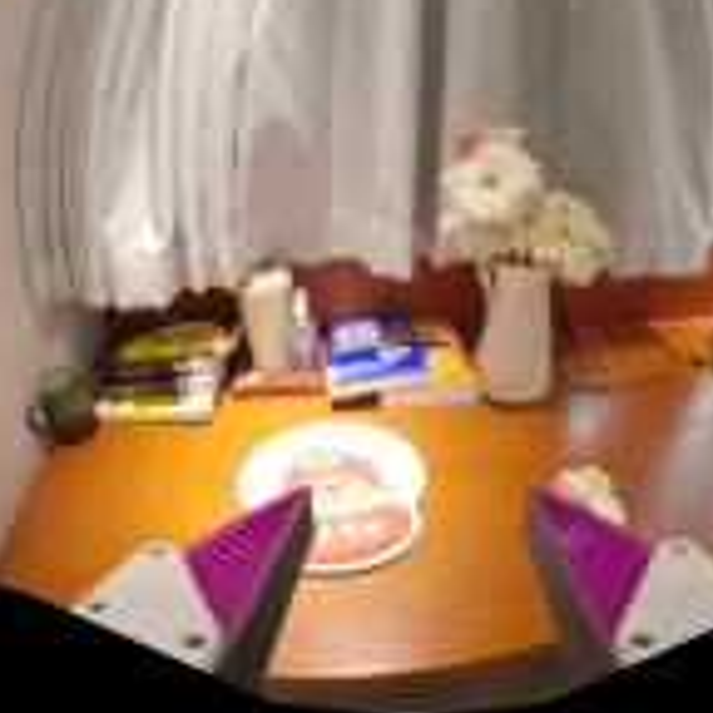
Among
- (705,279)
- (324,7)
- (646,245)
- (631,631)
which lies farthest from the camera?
(705,279)

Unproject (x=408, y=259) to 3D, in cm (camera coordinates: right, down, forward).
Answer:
(7.0, -13.2, 57.9)

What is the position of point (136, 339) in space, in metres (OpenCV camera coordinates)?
(-0.387, -0.024, 0.687)

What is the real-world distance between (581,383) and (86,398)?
0.800 meters

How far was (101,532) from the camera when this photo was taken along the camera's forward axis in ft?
1.400

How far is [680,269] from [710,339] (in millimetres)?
260

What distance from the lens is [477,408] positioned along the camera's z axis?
2.041 feet

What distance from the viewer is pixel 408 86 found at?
18.76 inches

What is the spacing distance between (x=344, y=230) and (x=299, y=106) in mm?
226

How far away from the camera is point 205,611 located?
8.1 centimetres

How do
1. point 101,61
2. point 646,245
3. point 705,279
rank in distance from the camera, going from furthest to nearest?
point 705,279, point 646,245, point 101,61

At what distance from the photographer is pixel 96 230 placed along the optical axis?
1.607 ft

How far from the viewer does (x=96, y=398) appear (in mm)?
635

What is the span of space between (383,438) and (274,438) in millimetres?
150

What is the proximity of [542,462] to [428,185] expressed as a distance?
16.91 inches

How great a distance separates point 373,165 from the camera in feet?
1.809

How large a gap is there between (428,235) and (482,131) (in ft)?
0.655

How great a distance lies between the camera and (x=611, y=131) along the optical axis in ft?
1.735

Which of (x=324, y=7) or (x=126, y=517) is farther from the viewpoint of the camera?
(x=324, y=7)

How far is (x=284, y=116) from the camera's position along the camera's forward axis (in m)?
0.510

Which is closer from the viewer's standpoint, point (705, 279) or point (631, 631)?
point (631, 631)

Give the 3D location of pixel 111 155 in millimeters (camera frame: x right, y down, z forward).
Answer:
(-340, -256, 464)

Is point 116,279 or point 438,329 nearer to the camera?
point 116,279
